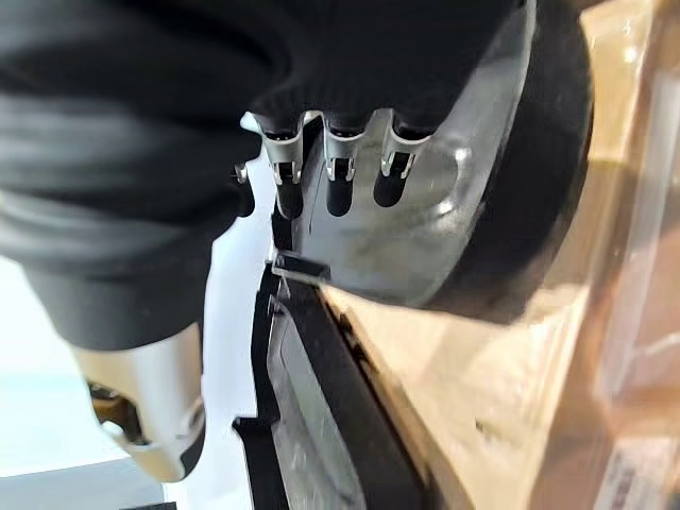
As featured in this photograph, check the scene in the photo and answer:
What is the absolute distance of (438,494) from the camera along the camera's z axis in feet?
0.44

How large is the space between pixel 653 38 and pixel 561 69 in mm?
44

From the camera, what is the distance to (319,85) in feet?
0.22

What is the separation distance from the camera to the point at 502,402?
0.394 feet

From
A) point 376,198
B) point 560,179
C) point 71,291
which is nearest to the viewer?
point 71,291

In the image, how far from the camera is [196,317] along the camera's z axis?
0.06 meters

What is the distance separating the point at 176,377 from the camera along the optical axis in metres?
0.06

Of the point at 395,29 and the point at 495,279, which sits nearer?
the point at 395,29

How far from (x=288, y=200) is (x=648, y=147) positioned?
12.4cm

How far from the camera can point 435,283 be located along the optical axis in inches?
4.00

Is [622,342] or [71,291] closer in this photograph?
[71,291]

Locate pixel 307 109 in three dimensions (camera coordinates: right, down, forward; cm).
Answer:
(-0.4, -3.8, 7.7)

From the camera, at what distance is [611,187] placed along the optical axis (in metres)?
0.10

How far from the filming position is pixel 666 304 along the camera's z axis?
0.09 meters

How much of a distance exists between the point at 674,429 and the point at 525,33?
0.12 meters

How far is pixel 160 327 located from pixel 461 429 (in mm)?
122

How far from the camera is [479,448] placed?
4.88 inches

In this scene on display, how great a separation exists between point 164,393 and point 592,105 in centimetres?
13.7

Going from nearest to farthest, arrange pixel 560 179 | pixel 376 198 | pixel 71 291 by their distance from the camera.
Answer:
1. pixel 71 291
2. pixel 560 179
3. pixel 376 198

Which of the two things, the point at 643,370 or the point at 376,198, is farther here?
the point at 376,198

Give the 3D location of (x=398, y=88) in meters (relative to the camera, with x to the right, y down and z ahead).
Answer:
(0.016, -0.040, 0.073)

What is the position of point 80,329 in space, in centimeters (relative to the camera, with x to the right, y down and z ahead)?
(-3.8, 0.9, 5.2)

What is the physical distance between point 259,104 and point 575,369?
11.9 centimetres
